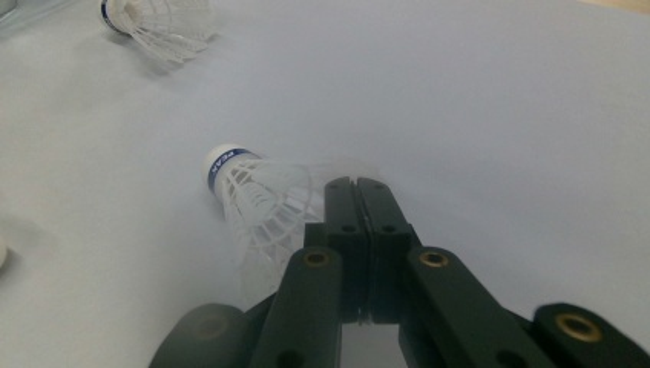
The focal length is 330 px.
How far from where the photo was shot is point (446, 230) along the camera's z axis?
14.9 cm

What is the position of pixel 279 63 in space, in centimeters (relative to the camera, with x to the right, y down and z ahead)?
(-3.0, -8.0, 22.3)

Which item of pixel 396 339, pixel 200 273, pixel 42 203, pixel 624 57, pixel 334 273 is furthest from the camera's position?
pixel 624 57

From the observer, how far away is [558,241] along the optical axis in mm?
145

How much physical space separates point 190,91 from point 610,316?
0.236m

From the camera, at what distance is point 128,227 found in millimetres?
153

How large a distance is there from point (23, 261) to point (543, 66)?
304 mm

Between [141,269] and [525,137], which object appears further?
[525,137]

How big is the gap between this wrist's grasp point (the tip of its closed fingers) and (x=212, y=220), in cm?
7.4

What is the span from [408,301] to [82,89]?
0.780ft

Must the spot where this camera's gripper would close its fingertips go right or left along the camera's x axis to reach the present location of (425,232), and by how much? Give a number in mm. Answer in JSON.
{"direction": "right", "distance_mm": 36}

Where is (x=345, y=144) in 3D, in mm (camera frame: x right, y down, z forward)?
(12, -21, 180)

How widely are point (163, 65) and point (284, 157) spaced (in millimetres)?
121

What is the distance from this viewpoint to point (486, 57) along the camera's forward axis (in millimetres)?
223

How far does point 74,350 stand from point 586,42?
1.105 ft

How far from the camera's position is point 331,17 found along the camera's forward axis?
0.256 metres

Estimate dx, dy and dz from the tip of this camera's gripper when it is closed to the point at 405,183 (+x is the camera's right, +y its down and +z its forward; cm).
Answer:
(3.1, -0.7, 5.3)

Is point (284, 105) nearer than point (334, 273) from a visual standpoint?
No

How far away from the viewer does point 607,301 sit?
0.130 meters

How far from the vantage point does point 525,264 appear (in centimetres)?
13.9

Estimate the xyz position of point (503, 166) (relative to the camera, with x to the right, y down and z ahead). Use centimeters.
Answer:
(9.2, -0.9, 17.0)

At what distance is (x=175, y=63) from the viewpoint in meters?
0.225

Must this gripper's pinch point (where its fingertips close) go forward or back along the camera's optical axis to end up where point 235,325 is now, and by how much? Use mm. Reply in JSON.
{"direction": "back", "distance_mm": 57}

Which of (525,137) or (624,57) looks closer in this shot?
(525,137)

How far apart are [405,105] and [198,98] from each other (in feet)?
0.412

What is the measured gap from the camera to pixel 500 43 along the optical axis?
0.760ft

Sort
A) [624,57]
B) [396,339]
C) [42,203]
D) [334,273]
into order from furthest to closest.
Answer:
[624,57]
[42,203]
[396,339]
[334,273]
